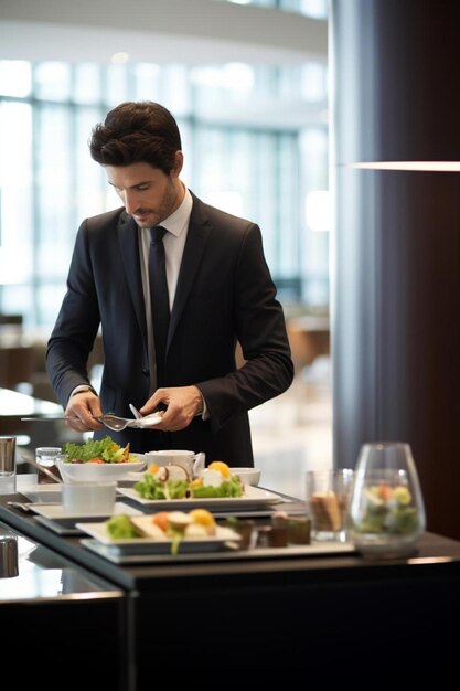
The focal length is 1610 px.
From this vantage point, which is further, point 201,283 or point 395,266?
point 395,266

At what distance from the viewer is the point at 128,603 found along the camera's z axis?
229 centimetres

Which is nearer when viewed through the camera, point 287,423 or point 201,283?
point 201,283

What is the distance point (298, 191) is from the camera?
2576 cm

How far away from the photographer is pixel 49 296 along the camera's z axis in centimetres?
2143

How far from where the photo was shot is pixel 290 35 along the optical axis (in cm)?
1373

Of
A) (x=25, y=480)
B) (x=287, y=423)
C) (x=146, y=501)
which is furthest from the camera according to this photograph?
(x=287, y=423)

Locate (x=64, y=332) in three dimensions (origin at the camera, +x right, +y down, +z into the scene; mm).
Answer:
(-477, -37, 4629)

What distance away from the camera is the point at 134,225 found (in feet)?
14.7

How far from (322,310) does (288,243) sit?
4.25 ft

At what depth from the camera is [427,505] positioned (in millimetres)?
6120

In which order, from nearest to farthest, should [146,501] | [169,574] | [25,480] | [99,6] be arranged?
1. [169,574]
2. [146,501]
3. [25,480]
4. [99,6]

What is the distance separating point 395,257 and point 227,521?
3.60m

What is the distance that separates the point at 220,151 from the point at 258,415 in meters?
6.58

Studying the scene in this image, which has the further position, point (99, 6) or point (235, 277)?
point (99, 6)

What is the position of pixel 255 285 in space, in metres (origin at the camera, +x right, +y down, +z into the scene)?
(0.07, -0.17, 4.46)

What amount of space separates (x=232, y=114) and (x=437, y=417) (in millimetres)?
17853

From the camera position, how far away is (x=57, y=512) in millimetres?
3002

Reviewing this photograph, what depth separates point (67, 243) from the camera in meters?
21.3

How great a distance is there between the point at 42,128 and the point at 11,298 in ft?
7.61

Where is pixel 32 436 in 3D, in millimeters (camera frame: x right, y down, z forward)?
(-905, 417, 7359)

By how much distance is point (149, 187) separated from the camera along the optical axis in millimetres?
4129

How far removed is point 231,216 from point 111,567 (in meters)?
2.29
